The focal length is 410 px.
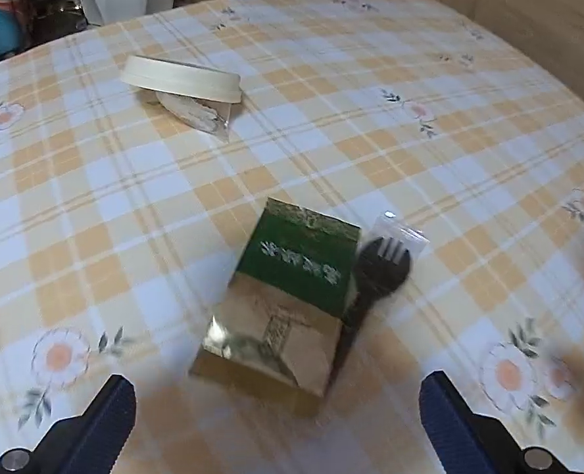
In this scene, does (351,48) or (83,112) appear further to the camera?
(351,48)

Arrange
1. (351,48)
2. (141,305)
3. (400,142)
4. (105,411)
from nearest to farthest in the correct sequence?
(105,411) < (141,305) < (400,142) < (351,48)

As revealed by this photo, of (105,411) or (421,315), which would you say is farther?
(421,315)

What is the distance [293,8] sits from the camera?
1.484ft

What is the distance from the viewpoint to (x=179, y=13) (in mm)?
406

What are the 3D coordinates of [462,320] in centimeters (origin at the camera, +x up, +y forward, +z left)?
(-4.4, 20.4, -9.4)

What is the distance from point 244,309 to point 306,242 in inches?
1.91

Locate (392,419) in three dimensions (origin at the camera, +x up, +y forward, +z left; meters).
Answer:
(-0.082, 0.167, -0.047)

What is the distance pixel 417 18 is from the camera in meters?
0.507

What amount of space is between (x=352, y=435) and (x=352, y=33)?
0.416 metres

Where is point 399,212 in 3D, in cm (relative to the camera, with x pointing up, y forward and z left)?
(1.6, 24.7, -6.7)

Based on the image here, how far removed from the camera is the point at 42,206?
0.213m

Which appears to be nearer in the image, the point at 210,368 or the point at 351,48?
the point at 210,368

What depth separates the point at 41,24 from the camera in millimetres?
425

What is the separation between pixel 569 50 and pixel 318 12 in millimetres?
463

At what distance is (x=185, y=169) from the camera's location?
0.245 m

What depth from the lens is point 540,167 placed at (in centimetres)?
31.4

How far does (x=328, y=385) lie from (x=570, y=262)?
209 millimetres

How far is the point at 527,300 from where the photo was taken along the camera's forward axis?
220 mm

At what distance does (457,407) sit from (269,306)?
100 mm

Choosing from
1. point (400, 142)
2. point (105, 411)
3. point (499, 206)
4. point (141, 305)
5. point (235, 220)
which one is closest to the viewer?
point (105, 411)

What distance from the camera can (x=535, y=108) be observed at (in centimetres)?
39.4

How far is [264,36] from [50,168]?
25.5 centimetres
